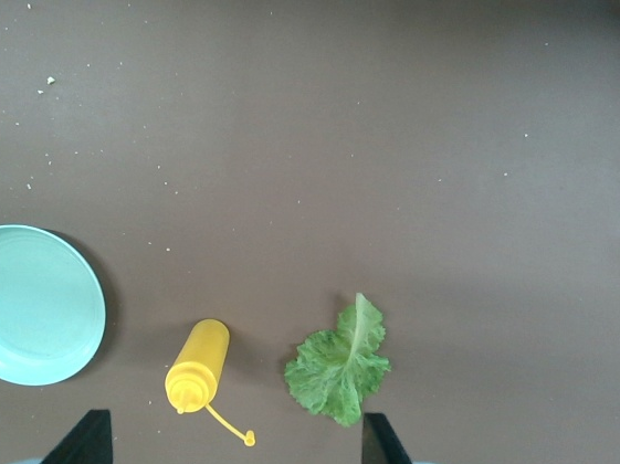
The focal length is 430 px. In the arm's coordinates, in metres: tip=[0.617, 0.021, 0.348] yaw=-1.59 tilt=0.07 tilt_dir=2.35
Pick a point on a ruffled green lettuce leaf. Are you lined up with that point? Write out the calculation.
Ruffled green lettuce leaf: at (340, 366)
Spot straight below the gripper: (271, 269)
Gap right in the image ≈ 0.080 m
Gap up in the image ≈ -0.113 m
Image right, in the arm's axes = (cos(yaw), sin(yaw)) = (cos(-1.59), sin(-1.59)) = (-0.019, -1.000)
Image up, in the arm's axes = (-sin(yaw), cos(yaw)) = (1.000, -0.019)
Move = gap right × image right + gap up × image up = 0.080 × (-0.019, -1.000) + (-0.113) × (1.000, -0.019) = (-0.115, -0.078) m
Target = tip + move = (0.617, 0.021) + (-0.115, -0.078) = (0.502, -0.057) m
Distance to move = √((-0.115)² + (-0.078)²) = 0.139 m
Lined up (within 0.02 m)? 0.139 ≥ 0.02, so no
